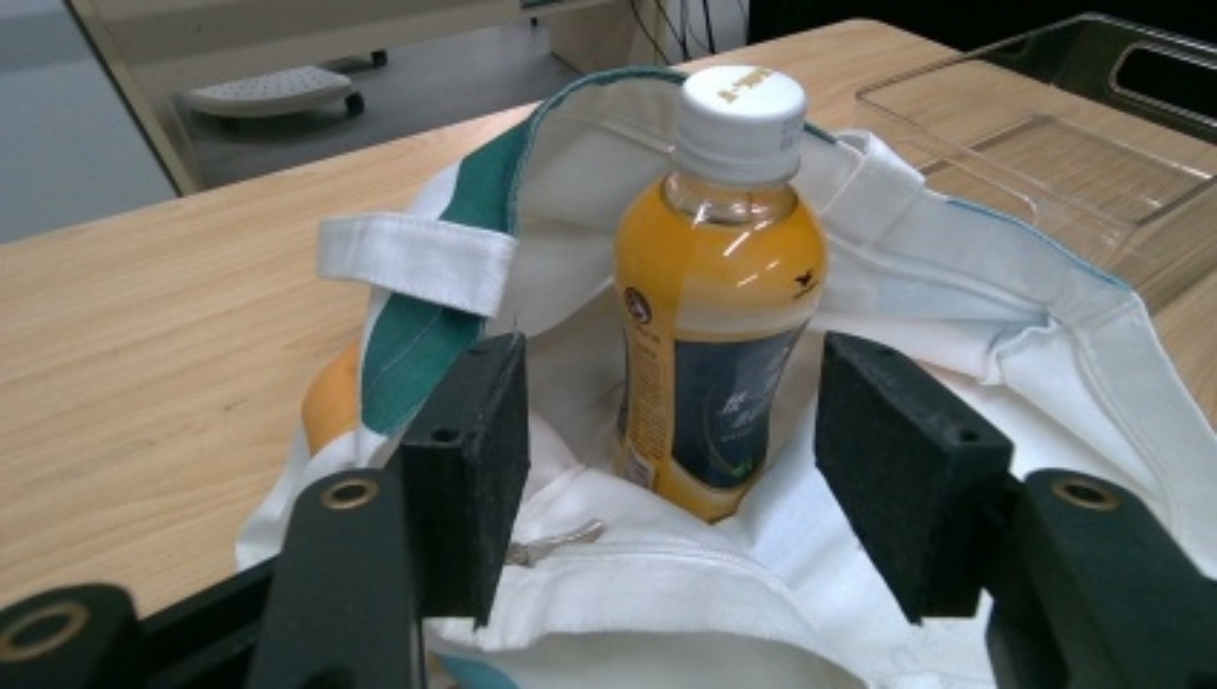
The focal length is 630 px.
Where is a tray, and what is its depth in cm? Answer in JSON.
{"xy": [1054, 127], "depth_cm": 48.6}
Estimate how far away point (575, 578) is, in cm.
17.4
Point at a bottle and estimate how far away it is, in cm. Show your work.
Location: (721, 268)
Edge pixels: (616, 255), (807, 317)
Span in pixels = sqrt((807 - 616)**2 + (317 - 255)**2) = 201 px
Physical span ~ 5.4 cm
Distance = focal length * physical span / span in pixels = 630 * 5.4 / 201 = 16.9 cm
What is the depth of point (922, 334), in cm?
26.1
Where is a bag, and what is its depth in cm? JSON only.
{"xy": [744, 601], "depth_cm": 15.7}
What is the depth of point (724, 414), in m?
0.192
